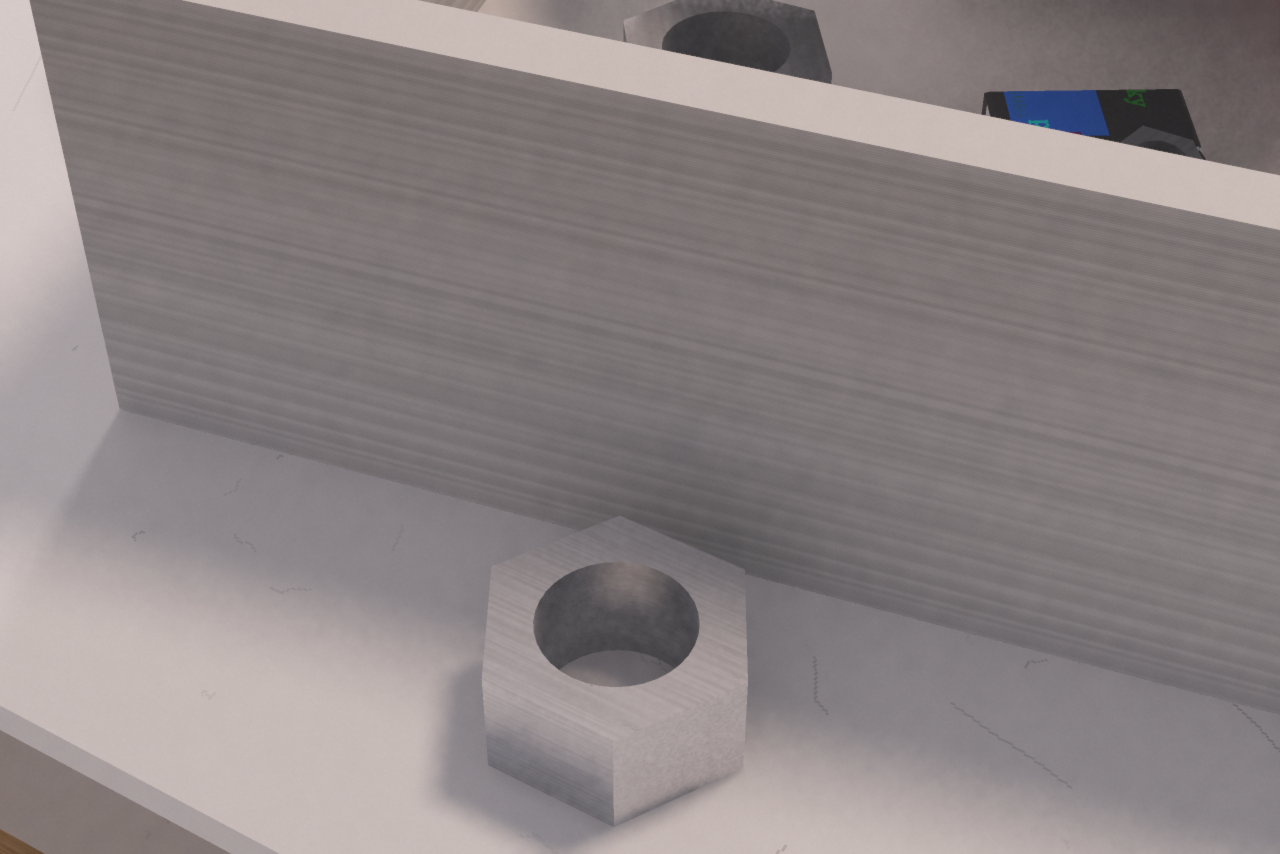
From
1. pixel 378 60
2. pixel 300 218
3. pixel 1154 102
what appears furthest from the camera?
pixel 1154 102

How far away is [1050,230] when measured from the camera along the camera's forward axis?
9.60 inches

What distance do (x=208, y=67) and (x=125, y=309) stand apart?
49 mm

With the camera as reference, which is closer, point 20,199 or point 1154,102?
point 1154,102

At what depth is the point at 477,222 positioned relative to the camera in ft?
0.897

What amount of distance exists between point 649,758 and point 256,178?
0.295ft

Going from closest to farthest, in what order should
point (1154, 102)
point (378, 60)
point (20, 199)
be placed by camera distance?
point (378, 60) < point (1154, 102) < point (20, 199)

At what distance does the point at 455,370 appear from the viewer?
0.959ft

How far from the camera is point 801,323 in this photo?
26.6 cm

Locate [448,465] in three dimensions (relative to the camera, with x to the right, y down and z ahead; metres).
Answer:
(-0.027, 0.005, 0.306)

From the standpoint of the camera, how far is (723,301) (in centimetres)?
26.8

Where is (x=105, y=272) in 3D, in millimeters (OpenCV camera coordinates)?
(-74, -21, 304)

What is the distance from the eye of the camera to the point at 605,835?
267mm

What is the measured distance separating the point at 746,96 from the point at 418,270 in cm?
5.4

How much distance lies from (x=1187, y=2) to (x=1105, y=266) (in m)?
0.171

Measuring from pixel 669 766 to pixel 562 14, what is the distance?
174 mm

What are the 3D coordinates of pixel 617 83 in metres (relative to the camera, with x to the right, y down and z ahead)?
(-0.003, -0.040, 0.253)

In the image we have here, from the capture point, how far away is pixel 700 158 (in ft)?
0.835

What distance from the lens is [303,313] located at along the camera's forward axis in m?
0.295

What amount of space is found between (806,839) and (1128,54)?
0.586 ft

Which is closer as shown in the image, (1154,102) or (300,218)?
(300,218)

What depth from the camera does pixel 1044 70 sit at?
1.254 ft
